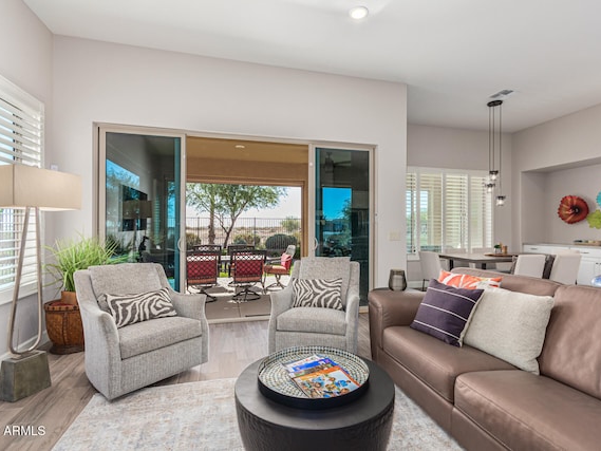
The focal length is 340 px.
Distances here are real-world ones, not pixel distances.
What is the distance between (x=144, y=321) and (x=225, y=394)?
84 centimetres

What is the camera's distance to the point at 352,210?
15.2ft

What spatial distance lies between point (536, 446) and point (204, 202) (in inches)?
381

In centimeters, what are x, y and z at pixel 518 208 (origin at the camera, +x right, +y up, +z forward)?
(440, 34, 678)

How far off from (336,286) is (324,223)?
59.4 inches

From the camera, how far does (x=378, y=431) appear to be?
4.60ft

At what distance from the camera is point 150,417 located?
211 cm

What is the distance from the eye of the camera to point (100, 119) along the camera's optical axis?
12.3ft

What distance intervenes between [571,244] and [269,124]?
5893 mm

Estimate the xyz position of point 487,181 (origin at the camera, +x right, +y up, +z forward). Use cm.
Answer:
(369, 87, 663)

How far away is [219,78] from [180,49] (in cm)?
50

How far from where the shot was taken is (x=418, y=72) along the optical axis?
4.34m

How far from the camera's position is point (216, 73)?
408 cm

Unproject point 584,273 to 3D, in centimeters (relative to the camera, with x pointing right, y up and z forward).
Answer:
(481, -80, 566)

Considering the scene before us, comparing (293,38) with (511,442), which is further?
(293,38)

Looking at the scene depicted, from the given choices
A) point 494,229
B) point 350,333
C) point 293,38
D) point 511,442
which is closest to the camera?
point 511,442

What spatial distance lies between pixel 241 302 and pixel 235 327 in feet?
4.87

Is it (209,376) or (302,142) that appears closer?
(209,376)

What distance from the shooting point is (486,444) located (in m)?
1.51

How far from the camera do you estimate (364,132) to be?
14.9ft

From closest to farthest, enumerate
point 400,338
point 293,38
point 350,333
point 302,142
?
point 400,338, point 350,333, point 293,38, point 302,142

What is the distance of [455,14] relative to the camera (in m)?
3.16

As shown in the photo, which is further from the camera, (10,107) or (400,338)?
(10,107)
